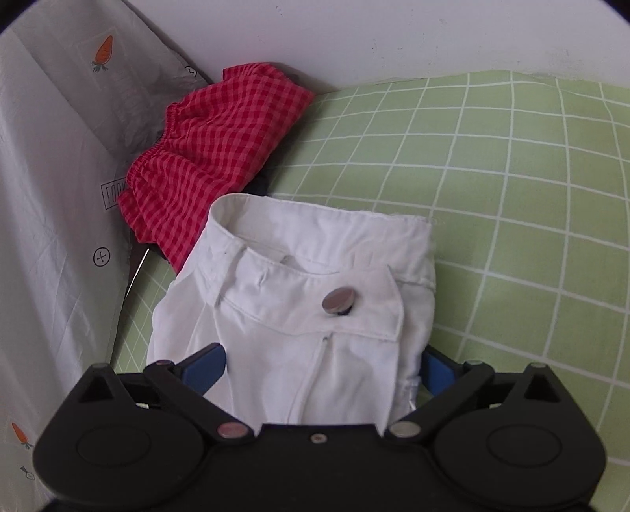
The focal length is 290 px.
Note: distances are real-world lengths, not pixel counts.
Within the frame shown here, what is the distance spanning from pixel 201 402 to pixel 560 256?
0.177 m

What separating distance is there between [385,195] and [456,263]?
0.079 m

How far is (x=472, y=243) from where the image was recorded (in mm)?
157

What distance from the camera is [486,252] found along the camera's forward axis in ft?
0.490

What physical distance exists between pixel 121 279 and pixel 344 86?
41.8cm

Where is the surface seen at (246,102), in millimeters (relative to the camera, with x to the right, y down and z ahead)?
(-84, -190, 280)

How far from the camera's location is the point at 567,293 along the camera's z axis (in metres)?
0.113

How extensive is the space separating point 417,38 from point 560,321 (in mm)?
267

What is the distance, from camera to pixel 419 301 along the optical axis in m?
0.119

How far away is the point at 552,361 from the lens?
0.346ft

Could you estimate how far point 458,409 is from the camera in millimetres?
63

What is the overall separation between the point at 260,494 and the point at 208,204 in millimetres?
261

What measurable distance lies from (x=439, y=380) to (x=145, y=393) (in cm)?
10.2

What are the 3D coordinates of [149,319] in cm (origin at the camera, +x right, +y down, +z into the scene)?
(-23.5, 6.5, 34.7)

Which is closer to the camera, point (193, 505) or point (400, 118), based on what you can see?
point (193, 505)

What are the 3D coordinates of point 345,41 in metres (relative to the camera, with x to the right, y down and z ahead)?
(0.026, -0.247, 0.242)

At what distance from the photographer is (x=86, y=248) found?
30.8cm

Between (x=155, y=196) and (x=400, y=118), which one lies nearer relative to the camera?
(x=400, y=118)

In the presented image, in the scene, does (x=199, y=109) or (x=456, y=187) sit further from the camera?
(x=199, y=109)

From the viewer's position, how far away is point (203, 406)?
63 mm

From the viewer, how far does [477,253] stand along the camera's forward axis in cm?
15.3

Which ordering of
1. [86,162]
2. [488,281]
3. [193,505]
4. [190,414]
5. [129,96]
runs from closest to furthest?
1. [193,505]
2. [190,414]
3. [488,281]
4. [86,162]
5. [129,96]

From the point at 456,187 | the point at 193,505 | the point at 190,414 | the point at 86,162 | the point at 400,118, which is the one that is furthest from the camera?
the point at 86,162
